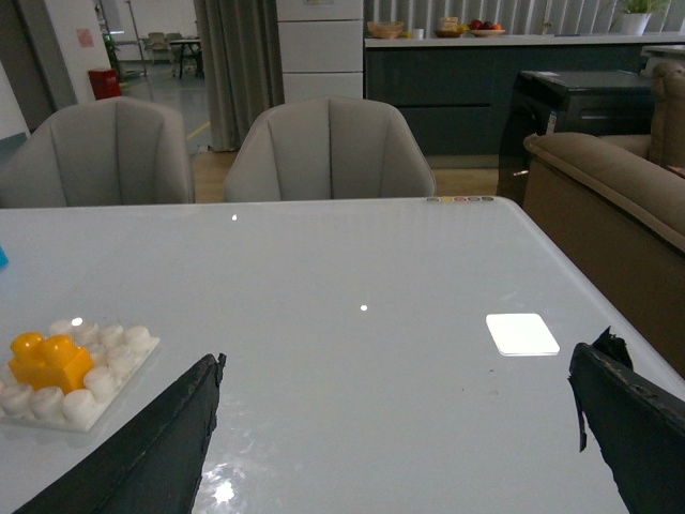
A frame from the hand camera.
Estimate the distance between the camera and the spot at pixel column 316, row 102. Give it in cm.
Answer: 104.3 cm
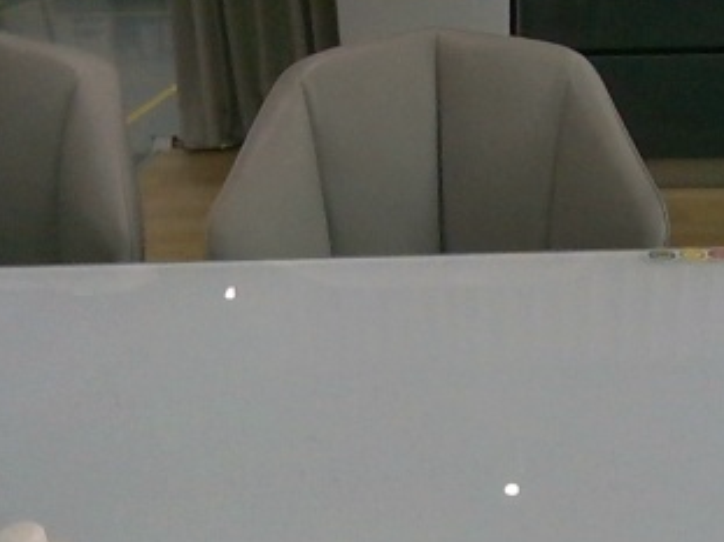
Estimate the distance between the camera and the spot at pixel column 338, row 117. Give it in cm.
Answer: 104.7 cm
